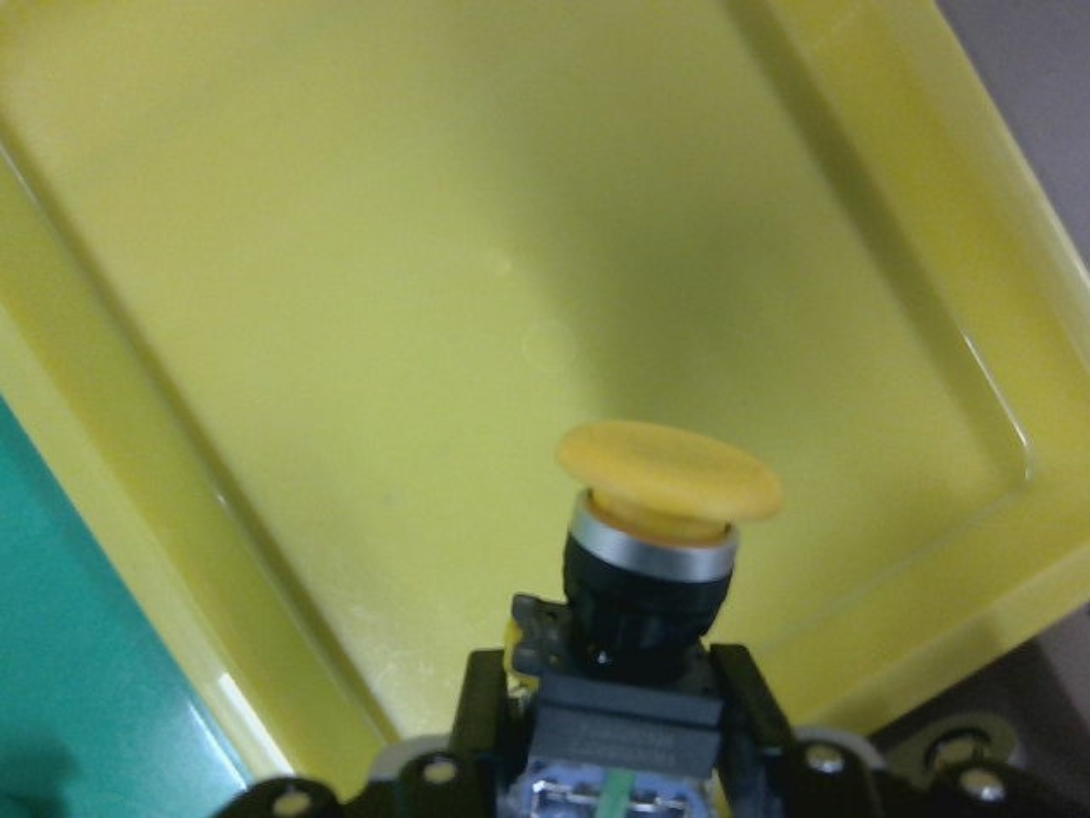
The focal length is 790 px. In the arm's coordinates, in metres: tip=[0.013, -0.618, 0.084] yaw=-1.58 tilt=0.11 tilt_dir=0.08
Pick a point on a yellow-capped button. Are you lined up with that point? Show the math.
Yellow-capped button: at (666, 489)
Where the gripper would land: (606, 694)
Error right in the picture ≈ 0.009 m
Error up in the picture ≈ 0.044 m
Picture right, in the arm's axes = (cos(yaw), sin(yaw)) = (cos(-1.58), sin(-1.58)) = (-0.009, -1.000)
Picture up, in the arm's axes = (-sin(yaw), cos(yaw)) = (1.000, -0.009)
Move = error right × picture right + error up × picture up = 0.009 × (-0.009, -1.000) + 0.044 × (1.000, -0.009) = (0.044, -0.009) m
Target = tip + move = (0.013, -0.618) + (0.044, -0.009) = (0.057, -0.627) m
Distance to move = √(0.044² + (-0.009)²) = 0.045 m
Lined up (within 0.02 m)? 0.045 ≥ 0.02, so no
